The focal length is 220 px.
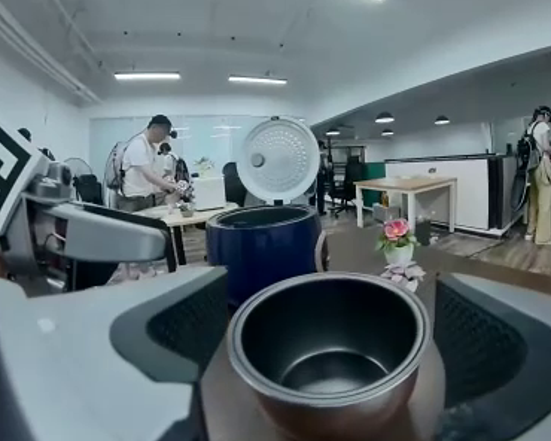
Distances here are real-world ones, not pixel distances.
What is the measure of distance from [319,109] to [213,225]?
17.894 feet

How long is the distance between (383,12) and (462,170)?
2.903m

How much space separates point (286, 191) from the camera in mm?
680

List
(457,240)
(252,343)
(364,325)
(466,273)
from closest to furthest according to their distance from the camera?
1. (252,343)
2. (364,325)
3. (466,273)
4. (457,240)

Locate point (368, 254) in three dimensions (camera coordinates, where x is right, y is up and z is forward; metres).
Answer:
(0.309, -0.124, 0.732)

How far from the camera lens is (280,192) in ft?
2.248

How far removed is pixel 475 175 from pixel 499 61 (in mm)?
1392

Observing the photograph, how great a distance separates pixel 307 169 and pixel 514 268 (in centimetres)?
65.2

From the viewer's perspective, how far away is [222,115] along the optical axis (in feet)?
16.662

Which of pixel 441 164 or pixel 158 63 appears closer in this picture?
pixel 441 164

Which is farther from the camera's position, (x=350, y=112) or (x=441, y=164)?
(x=350, y=112)

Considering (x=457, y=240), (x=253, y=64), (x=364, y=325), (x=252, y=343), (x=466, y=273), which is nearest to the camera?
(x=252, y=343)

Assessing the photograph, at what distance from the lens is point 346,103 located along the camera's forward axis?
4069mm

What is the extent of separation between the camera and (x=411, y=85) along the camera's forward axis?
248.8 cm

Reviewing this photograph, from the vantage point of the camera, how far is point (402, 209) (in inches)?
125.81

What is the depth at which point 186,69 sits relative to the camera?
177.62 inches

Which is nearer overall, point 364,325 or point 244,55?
point 364,325

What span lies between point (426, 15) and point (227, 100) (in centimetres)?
461.2

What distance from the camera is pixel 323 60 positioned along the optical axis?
14.335ft

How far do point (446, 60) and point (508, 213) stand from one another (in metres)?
2.177

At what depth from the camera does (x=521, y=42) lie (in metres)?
0.927

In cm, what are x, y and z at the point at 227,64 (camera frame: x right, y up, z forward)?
(-133.3, 361.4, 461.8)

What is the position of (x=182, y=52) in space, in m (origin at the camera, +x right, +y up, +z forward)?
(-2.223, 3.444, 3.995)
